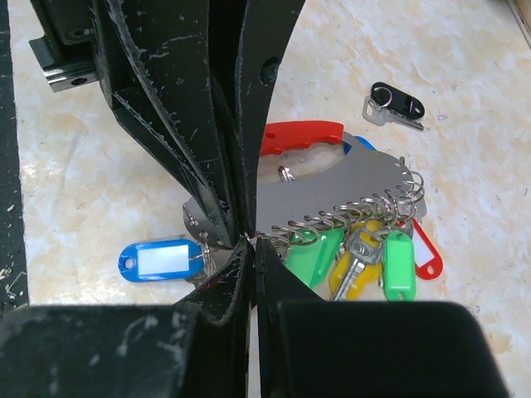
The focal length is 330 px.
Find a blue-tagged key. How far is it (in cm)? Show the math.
Position in the image: (176, 259)
Opposite edges: (119, 263), (202, 257)
Size in pixels = sqrt((202 - 119)^2 + (263 - 257)^2) = 83 px
Physical size ≈ 4.7 cm
Depth = focal length * physical size / size in pixels = 330 * 4.7 / 83 = 18.7 cm
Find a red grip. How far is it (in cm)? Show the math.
Position in the image: (284, 136)
Opposite edges: (300, 121), (302, 148)
Size in pixels = sqrt((302 - 300)^2 + (148 - 121)^2) = 27 px
Physical size ≈ 2.0 cm
Depth = focal length * physical size / size in pixels = 330 * 2.0 / 27 = 24.4 cm
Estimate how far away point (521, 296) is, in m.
0.234
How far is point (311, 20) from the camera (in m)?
0.274
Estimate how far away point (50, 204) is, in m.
0.190
